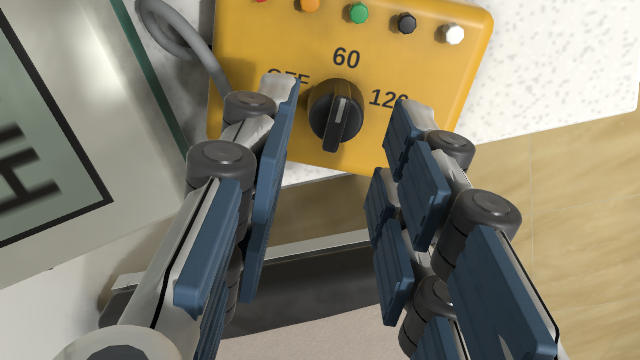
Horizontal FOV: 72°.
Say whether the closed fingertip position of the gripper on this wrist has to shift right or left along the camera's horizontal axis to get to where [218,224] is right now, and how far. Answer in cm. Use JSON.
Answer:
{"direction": "left", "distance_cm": 2.2}

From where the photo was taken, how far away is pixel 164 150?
0.714ft

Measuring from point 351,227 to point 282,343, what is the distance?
79.5 centimetres

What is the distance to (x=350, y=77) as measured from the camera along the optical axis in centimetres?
19.7

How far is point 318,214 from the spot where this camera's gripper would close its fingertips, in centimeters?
124.3

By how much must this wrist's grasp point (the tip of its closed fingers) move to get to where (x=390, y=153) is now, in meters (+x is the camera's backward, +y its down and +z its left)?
(0.000, -0.007, -0.019)

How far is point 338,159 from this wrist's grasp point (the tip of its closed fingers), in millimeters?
70

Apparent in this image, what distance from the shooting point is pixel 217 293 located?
0.081m

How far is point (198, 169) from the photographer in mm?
90

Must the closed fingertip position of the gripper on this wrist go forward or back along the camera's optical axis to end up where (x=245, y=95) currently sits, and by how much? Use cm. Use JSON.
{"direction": "back", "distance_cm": 2.4}

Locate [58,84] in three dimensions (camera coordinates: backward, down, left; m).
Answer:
(-0.187, -0.040, 0.110)

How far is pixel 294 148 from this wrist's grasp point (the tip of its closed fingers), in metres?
0.071

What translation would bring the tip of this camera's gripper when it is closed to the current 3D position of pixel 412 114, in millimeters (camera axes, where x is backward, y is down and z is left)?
(6, -19, -25)

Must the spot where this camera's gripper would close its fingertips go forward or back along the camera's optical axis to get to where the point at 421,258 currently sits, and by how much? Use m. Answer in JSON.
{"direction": "back", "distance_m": 0.022}

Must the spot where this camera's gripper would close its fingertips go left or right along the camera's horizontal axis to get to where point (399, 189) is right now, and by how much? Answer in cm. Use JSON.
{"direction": "right", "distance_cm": 1.9}

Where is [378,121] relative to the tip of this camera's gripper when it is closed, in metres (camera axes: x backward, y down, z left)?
(-0.059, -0.025, -0.023)

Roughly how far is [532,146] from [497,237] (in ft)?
4.242

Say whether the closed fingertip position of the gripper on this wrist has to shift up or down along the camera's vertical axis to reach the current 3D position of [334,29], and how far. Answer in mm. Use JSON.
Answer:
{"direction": "up", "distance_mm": 62}

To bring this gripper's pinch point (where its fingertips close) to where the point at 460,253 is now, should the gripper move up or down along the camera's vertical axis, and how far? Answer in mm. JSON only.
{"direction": "down", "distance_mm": 18}

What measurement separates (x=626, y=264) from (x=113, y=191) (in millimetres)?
1690
